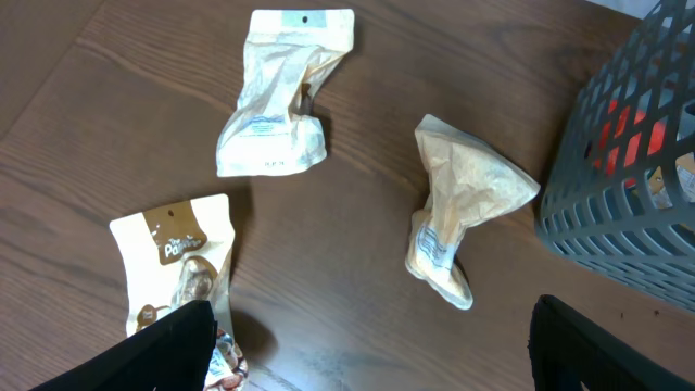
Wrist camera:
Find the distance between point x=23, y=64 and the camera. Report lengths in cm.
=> 47 centimeters
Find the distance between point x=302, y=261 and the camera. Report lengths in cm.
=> 41 centimeters
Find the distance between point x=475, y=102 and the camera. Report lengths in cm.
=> 45 centimeters
